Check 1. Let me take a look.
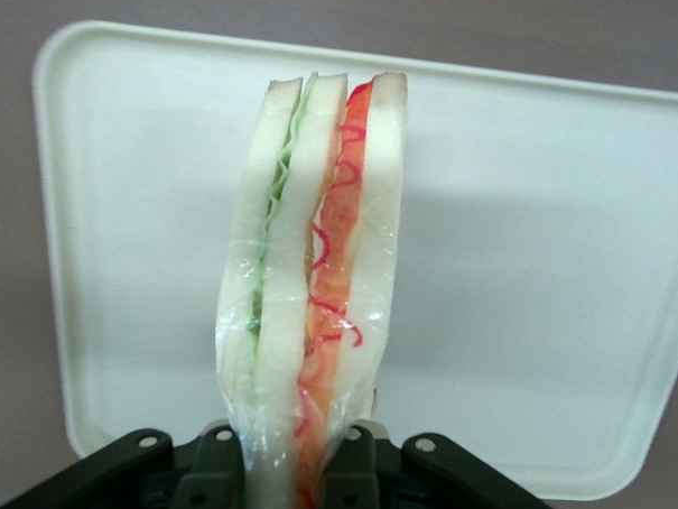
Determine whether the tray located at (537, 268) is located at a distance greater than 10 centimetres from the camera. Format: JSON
{"value": true}
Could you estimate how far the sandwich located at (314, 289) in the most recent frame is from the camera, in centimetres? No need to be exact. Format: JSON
{"value_cm": 11}
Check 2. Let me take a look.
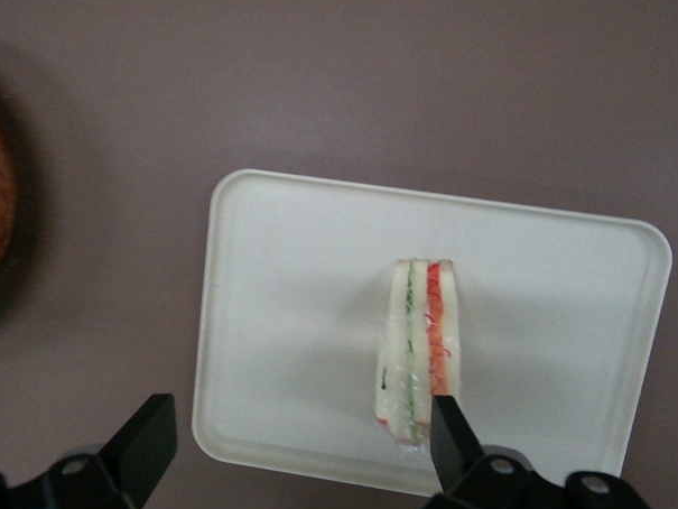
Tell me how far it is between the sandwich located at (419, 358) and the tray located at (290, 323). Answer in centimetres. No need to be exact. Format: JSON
{"value_cm": 13}
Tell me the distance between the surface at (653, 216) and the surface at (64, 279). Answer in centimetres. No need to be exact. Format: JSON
{"value_cm": 51}
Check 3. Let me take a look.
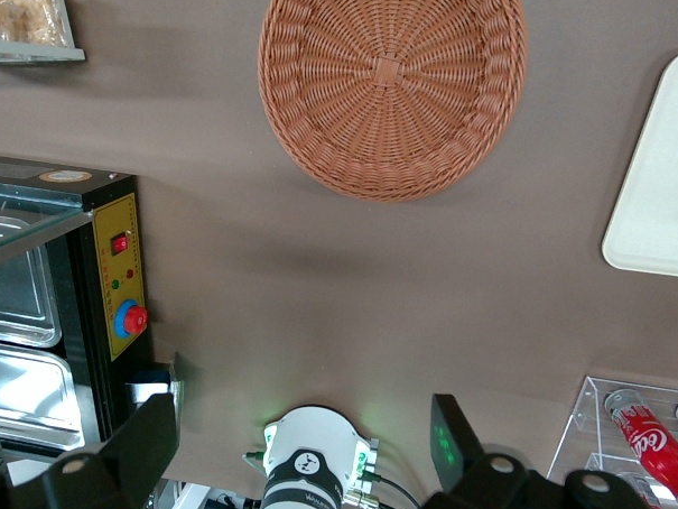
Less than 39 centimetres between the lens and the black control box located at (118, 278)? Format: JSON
{"value": false}
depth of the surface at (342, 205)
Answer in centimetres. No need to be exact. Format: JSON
{"value_cm": 61}
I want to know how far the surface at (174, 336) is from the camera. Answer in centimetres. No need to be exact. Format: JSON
{"value_cm": 74}
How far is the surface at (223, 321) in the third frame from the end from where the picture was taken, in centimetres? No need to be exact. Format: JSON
{"value_cm": 11}
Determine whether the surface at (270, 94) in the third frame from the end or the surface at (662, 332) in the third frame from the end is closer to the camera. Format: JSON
{"value": "surface at (270, 94) in the third frame from the end"}
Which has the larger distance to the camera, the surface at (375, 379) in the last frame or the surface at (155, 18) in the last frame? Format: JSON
{"value": "surface at (375, 379) in the last frame"}
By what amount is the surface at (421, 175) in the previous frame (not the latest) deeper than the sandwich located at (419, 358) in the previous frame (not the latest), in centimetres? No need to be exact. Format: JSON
{"value_cm": 5}
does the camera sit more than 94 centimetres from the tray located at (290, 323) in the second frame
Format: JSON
{"value": false}
